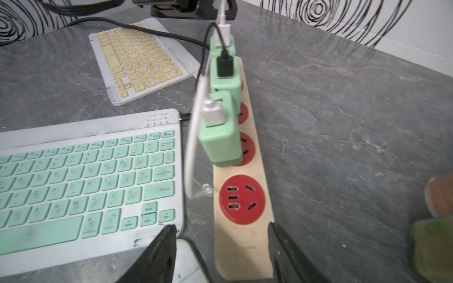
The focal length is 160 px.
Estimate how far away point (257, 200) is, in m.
0.121
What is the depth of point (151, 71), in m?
0.266
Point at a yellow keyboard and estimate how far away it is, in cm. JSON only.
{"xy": [139, 65], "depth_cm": 27.7}
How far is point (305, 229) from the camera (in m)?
0.141
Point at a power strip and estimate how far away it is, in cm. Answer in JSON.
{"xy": [243, 216], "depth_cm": 11.5}
